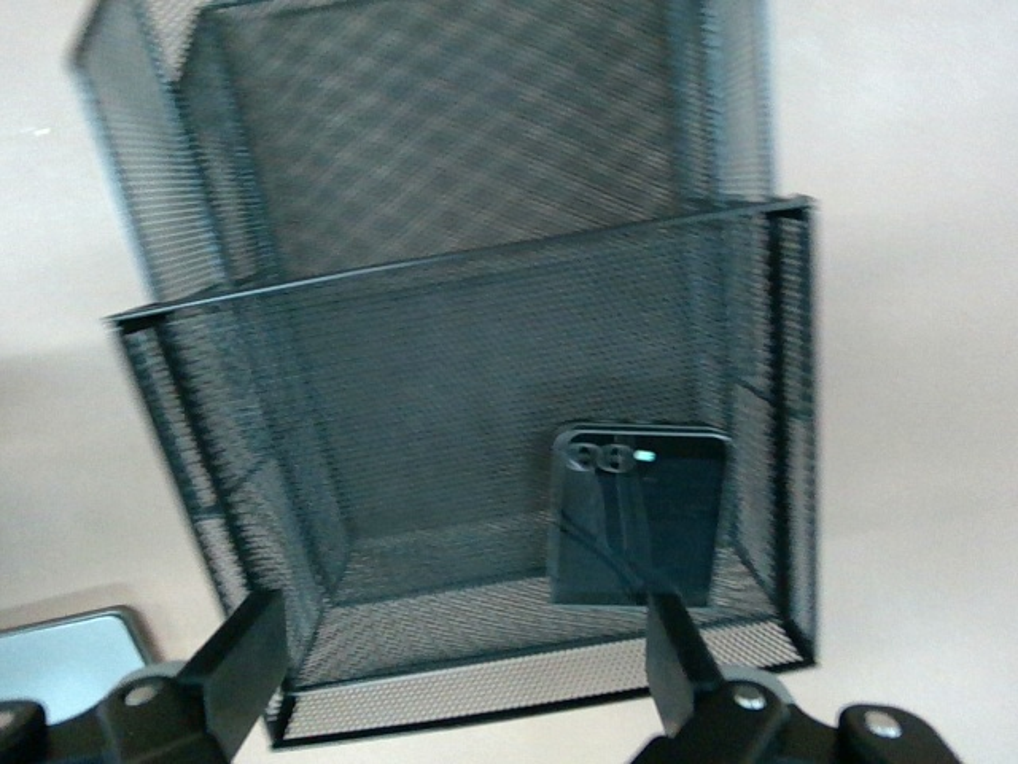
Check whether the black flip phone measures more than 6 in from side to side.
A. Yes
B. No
B.
